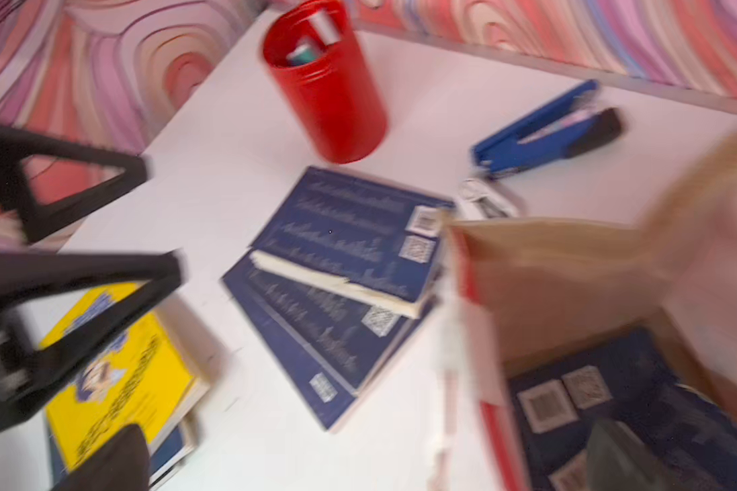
Operator: how far forward must the claw go to be level with the red pen cup @ (328, 88)
[centimeters]
Robot: 42.3 centimeters
Operator: how far is the red pen cup @ (328, 88) off the gripper centerline, left or right? [centimeters]
Robot: left: 5.1 centimeters
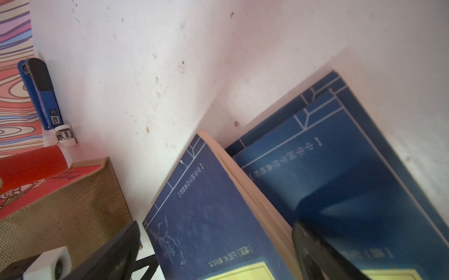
Operator: how far is the yellow label @ (256, 271) off the gripper centerline, left or right? [centimeters]
Robot: right: 2.7 centimeters
